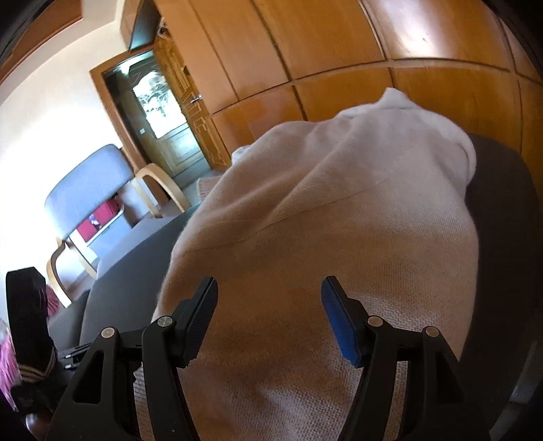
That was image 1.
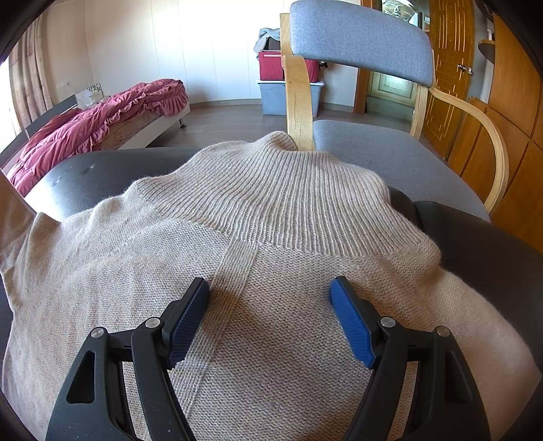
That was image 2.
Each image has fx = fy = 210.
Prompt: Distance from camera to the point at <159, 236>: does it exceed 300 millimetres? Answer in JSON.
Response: {"estimate": false}

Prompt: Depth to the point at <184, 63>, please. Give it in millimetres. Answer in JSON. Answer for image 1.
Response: {"estimate_mm": 949}

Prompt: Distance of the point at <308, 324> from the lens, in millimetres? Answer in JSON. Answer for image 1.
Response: {"estimate_mm": 117}

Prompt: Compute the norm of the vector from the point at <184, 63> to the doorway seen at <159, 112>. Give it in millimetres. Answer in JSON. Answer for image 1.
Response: {"estimate_mm": 2687}

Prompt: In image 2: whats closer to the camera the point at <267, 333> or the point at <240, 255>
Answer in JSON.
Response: {"estimate": "point at <267, 333>"}

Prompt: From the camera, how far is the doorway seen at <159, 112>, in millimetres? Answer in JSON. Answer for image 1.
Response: {"estimate_mm": 2990}

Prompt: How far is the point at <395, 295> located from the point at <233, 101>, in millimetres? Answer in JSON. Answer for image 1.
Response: {"estimate_mm": 1105}

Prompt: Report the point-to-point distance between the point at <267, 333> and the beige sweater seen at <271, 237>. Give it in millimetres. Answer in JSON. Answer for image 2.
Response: {"estimate_mm": 62}

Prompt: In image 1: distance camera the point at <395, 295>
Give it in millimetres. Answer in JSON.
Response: {"estimate_mm": 106}

